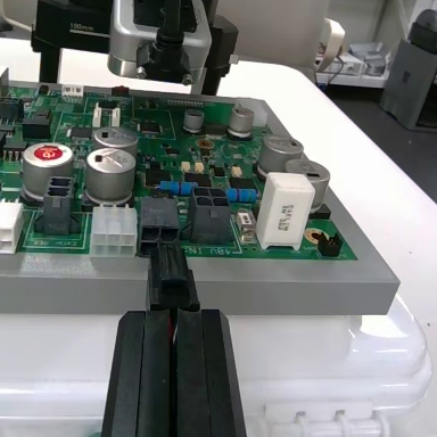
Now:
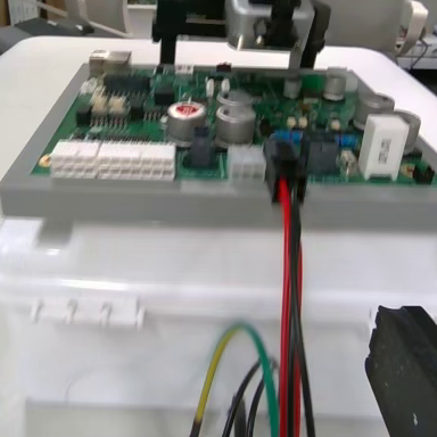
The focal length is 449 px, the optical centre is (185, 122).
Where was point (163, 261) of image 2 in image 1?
[1, 356]
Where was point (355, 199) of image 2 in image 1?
[247, 281]
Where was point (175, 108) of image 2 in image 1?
[34, 151]
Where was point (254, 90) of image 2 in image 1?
[150, 121]
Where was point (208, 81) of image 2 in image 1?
[97, 108]
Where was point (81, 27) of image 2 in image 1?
out of view
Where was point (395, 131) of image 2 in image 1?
[299, 194]
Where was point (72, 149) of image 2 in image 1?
out of view
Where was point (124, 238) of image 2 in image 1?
out of view
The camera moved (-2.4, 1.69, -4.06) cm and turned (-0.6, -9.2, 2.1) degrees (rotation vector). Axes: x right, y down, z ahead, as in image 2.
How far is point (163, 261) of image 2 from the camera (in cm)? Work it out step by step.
In image 1: (1, 356)
Lens distortion: too large to triangulate
Estimated depth ~ 19.4 cm
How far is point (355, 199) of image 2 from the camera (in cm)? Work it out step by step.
In image 1: (247, 281)
Lens distortion: small
Without the rotation = (247, 281) rotated by (0.6, 9.2, -2.1) degrees = (328, 278)
Parallax in y = 278 - 199 = 79 px
Pixels from centre = 278 - 122 = 156 px
Depth = (focal length * move down - pixels from centre * move ahead) / parallax = (449 * 1.69 - 156 * (-4.06)) / 79 = (758.81 - (-633.36)) / 79 = 1392.17 / 79 = 17.6 cm
